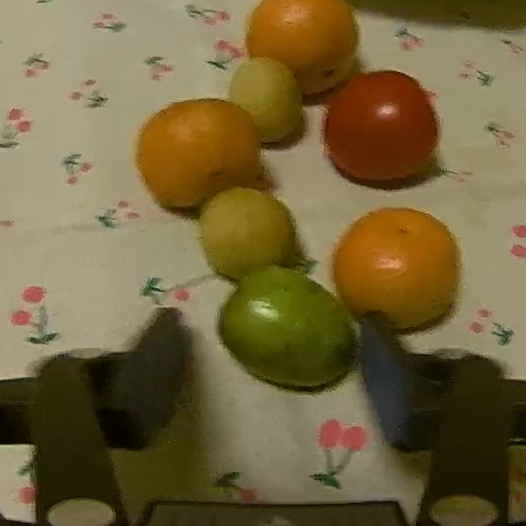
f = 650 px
Input: Within the frame, could more equal-width items be lined up side by side to the left of the red tomato at pixel (381,127) than to its right?
Output: yes
Input: If the red tomato at pixel (381,127) slid sideways at a constant speed, which way, left or right, would get it out of the photo later?
Output: left
